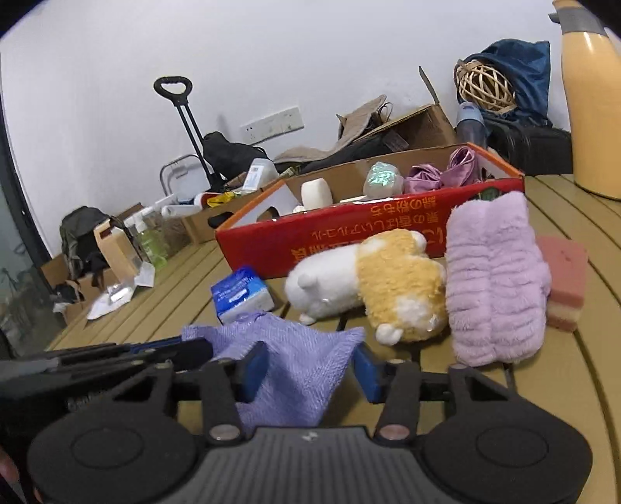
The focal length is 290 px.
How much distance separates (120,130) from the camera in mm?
1099

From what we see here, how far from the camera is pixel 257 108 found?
954 millimetres

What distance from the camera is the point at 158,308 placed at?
14.52 inches

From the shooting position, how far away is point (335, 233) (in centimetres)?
26.9

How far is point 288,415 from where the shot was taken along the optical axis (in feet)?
0.430

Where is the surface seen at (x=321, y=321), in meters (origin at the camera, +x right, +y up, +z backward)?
(0.008, -0.034, -0.235)

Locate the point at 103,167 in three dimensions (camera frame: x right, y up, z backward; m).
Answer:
(-1.191, 0.648, -1.242)

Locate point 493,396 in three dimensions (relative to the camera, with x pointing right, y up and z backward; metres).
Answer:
(0.054, -0.034, -0.068)

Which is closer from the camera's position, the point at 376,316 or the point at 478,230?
the point at 478,230

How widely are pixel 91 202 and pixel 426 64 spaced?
1.932 metres

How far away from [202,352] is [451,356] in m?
0.158

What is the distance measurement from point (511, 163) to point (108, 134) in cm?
172.3

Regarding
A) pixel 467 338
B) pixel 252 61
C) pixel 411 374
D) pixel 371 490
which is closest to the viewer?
pixel 371 490

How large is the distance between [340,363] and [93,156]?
184.8 cm

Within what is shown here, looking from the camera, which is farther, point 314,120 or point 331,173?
point 314,120

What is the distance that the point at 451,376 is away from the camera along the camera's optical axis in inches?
3.24

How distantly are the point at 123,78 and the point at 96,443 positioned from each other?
1637 millimetres

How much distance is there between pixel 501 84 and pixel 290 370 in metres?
0.905

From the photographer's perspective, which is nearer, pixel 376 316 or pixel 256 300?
pixel 376 316

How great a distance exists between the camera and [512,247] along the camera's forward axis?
124 mm

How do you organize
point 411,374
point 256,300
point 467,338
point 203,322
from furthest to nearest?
point 203,322 → point 256,300 → point 467,338 → point 411,374

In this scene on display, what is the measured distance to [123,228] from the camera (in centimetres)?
55.0

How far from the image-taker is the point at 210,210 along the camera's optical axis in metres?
0.530
